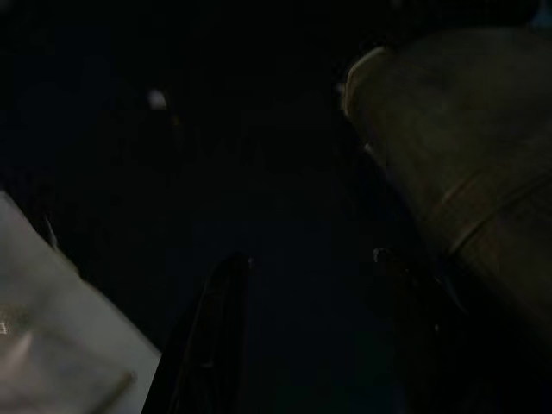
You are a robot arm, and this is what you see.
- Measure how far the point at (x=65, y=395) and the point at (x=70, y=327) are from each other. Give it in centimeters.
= 18.2
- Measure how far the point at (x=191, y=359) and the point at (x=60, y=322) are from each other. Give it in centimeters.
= 94.7
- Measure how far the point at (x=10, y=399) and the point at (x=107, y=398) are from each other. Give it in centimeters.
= 24.2
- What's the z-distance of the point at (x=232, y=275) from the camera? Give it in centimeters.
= 9.1
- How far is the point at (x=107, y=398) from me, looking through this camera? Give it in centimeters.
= 86.7
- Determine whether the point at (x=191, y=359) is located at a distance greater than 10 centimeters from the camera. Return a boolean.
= false
